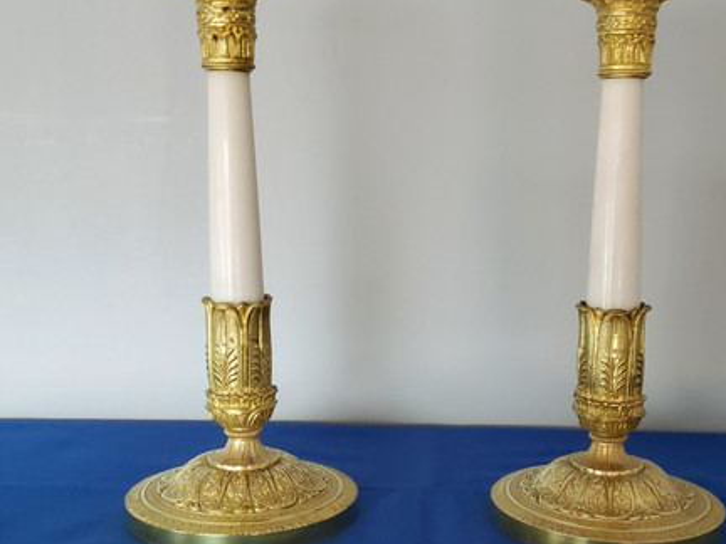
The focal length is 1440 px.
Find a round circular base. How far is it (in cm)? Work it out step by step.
Position in the image: (609, 529)
Edges: (496, 517), (720, 536)
Size in the image = sqrt((720 - 496)**2 + (536 - 517)**2) = 225 px
Real size ~ 11.8 cm
Distance = focal length * real size / size in the image = 1440 * 11.8 / 225 = 75.5 cm
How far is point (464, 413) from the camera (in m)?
0.98
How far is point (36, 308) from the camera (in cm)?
98.3
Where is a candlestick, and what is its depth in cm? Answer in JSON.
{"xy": [612, 343], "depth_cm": 77.6}
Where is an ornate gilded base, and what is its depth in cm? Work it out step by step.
Position in the image: (607, 511)
Edges: (491, 497), (723, 521)
Size in the image = sqrt((723 - 491)**2 + (521 - 497)**2) = 233 px
Real size ~ 12.6 cm
Distance = focal length * real size / size in the image = 1440 * 12.6 / 233 = 77.9 cm
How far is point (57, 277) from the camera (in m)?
0.98
